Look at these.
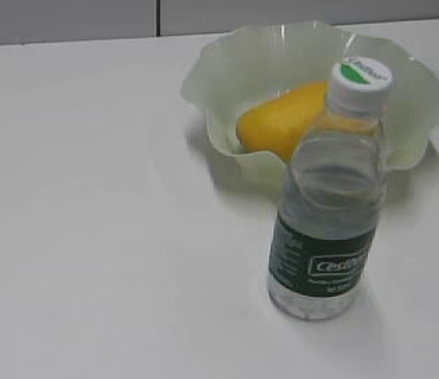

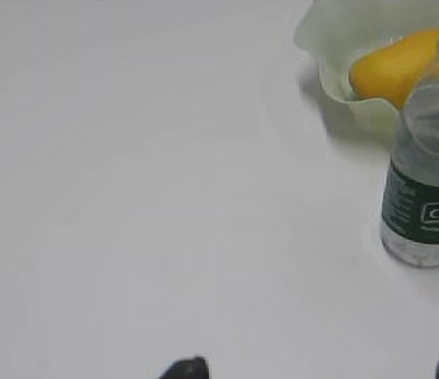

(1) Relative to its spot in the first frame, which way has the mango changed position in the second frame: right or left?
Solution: Right
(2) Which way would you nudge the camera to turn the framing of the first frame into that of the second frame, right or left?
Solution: Left
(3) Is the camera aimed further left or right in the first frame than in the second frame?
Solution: Right
